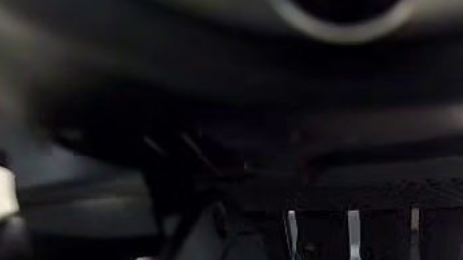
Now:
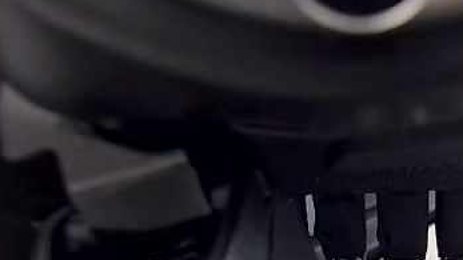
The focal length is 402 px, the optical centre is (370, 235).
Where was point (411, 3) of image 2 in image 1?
moved
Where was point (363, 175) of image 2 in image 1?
on the gripper
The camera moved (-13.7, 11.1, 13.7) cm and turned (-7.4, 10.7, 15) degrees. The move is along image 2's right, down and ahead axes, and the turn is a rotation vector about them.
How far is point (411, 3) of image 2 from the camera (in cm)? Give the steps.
In image 1: it moved, so can't triangulate
Estimated depth ≈ 4.2 cm
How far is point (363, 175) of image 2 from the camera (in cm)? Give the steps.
In image 1: it moves with the camera, so can't triangulate
Estimated depth ≈ 7.1 cm
